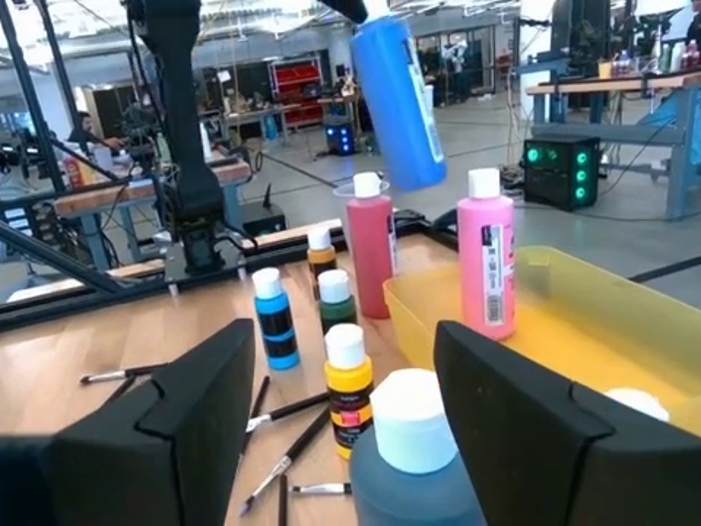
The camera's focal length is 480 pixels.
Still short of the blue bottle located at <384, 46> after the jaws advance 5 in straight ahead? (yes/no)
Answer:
yes
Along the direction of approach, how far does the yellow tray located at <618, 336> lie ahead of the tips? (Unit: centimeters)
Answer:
Approx. 27.3 cm.
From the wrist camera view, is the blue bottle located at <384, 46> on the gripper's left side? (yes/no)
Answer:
no
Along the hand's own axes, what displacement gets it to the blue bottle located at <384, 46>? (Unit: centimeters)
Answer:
You'd move 5.1 cm to the right, 8.2 cm up and 31.3 cm forward.
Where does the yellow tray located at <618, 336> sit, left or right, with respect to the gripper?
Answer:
Easy: right.
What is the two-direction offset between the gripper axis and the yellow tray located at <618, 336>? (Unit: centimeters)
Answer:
To center the yellow tray located at <618, 336> on the tool axis, the gripper moves 26.7 cm to the right and 15.6 cm down.
